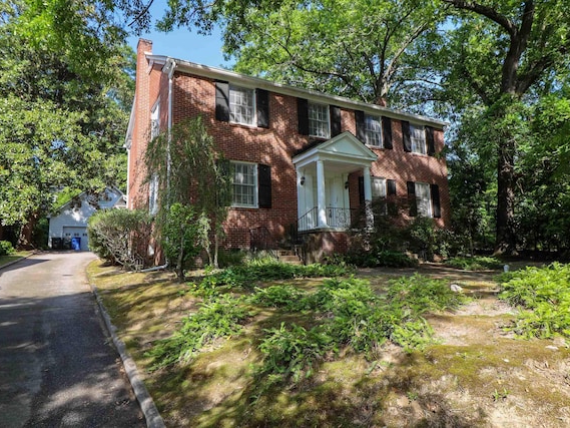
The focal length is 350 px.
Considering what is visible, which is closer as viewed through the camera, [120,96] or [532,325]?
[532,325]

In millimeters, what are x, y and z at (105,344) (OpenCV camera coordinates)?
(-2674, 1944, 5286)

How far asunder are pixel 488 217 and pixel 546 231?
8230 mm

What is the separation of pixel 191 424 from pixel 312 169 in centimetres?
1135

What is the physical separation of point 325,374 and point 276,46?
72.0 feet

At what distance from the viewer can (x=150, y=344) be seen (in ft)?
16.0

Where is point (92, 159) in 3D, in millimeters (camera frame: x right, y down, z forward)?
(-12010, -3381, 22148)

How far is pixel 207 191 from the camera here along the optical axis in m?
8.23

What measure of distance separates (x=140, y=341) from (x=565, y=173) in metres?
12.3

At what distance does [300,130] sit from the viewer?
13681mm

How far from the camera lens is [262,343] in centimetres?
392

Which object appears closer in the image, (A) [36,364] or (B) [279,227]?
(A) [36,364]

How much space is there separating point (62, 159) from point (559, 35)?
87.7ft

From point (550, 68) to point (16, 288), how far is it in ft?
73.7

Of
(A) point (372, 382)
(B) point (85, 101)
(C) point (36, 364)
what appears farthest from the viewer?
(B) point (85, 101)

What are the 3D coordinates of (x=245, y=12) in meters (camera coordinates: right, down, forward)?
(-1.06, -5.47, 9.58)

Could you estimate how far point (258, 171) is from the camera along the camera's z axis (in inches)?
489

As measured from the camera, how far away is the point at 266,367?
11.1 feet

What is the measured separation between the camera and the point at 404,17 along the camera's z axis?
58.4ft

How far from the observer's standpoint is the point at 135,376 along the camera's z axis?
396 cm

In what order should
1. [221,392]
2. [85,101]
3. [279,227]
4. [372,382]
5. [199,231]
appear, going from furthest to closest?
[85,101] → [279,227] → [199,231] → [221,392] → [372,382]

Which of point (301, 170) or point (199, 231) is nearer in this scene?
point (199, 231)

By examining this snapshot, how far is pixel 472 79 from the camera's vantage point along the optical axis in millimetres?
17578
